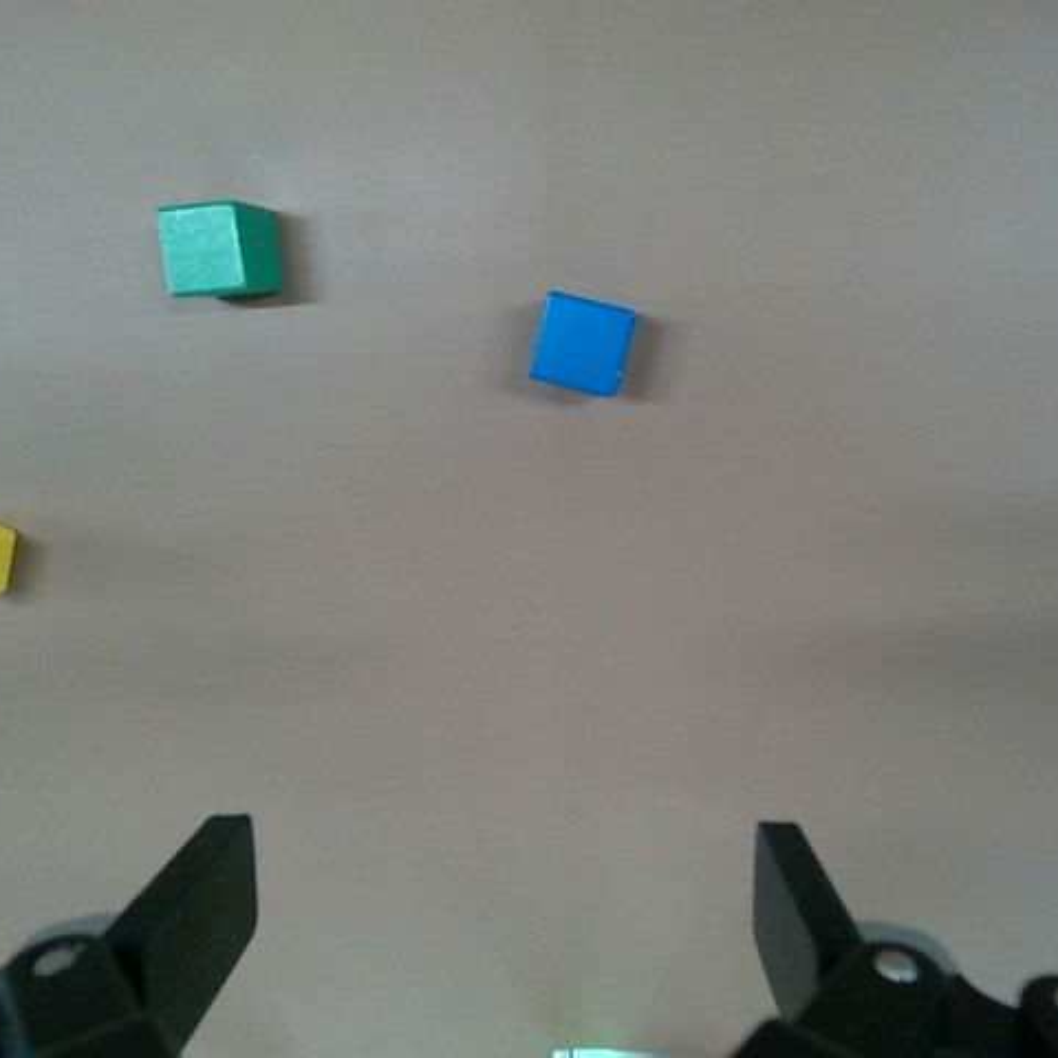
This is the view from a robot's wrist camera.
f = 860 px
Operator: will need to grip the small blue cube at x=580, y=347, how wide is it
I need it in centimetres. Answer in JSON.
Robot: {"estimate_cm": 5.0}
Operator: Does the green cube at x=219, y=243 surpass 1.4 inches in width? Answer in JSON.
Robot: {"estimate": true}
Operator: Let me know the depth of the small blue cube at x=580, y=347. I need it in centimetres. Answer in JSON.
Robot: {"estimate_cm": 47.6}
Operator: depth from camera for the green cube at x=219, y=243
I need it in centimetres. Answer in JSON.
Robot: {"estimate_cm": 48.8}
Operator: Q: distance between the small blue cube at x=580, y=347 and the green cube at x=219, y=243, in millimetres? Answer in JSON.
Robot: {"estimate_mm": 217}
